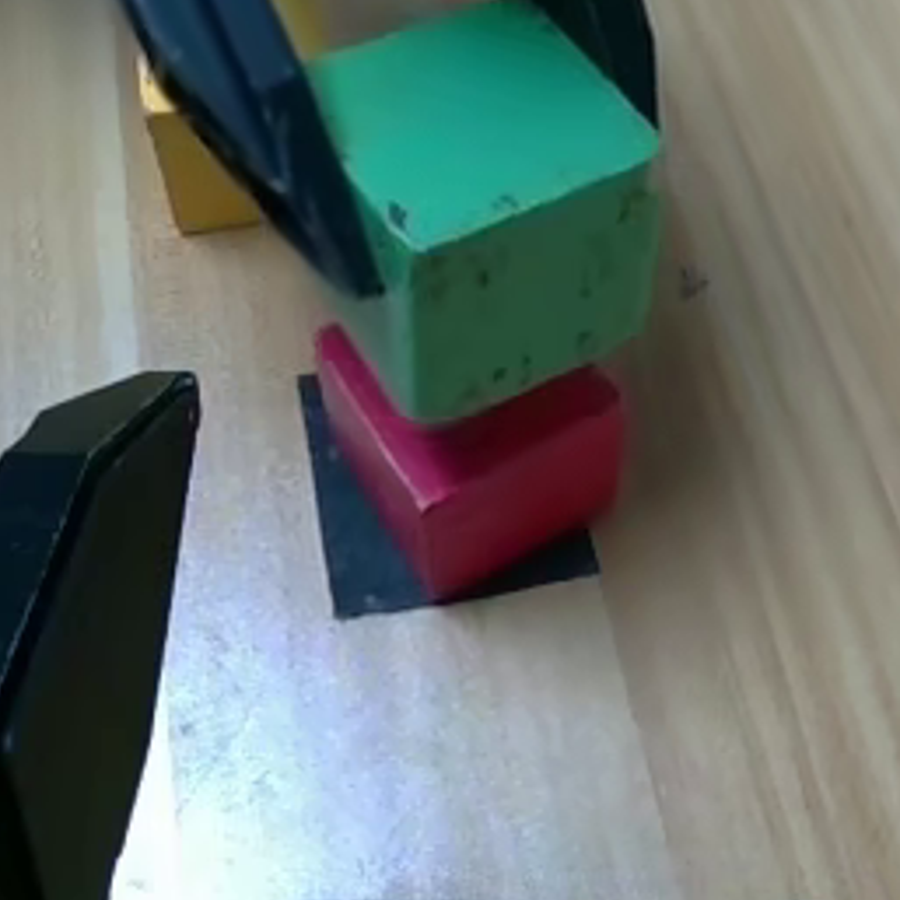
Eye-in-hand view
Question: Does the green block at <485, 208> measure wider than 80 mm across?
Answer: no

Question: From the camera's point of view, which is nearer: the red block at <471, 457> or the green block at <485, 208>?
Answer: the green block

